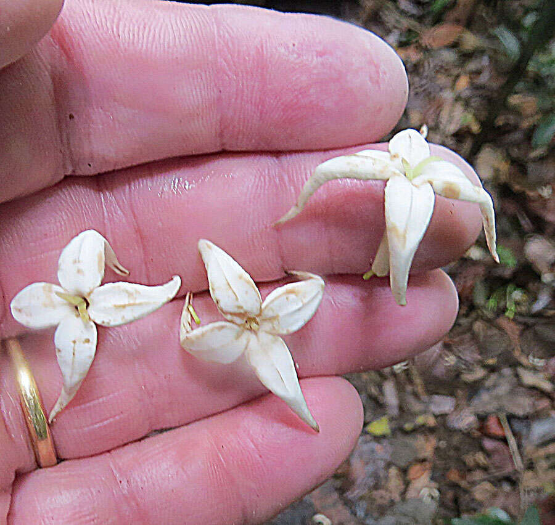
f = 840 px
the gold wedding ring near (32, 406) len (centimeters): 2
required jaw opening for the white star-shaped flower near (402, 198) (centimeters): 3
